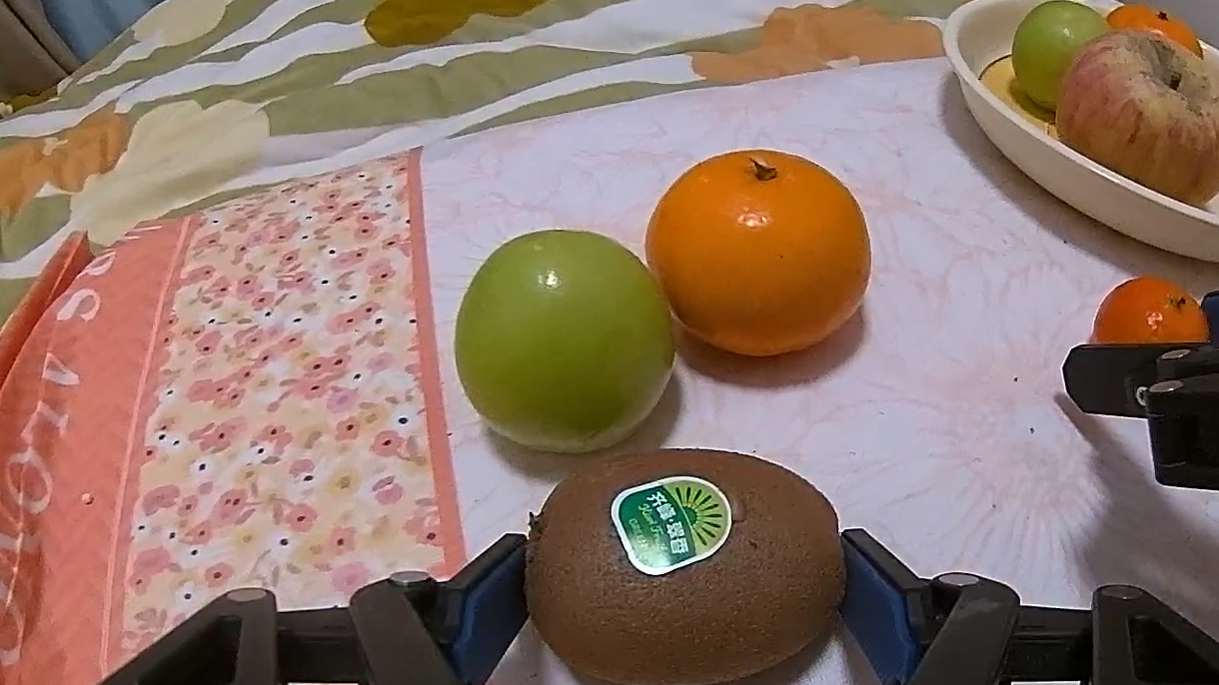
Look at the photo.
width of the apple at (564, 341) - 5.3 centimeters
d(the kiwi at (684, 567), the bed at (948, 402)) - 10.9 centimeters
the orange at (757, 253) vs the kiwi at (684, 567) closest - the kiwi
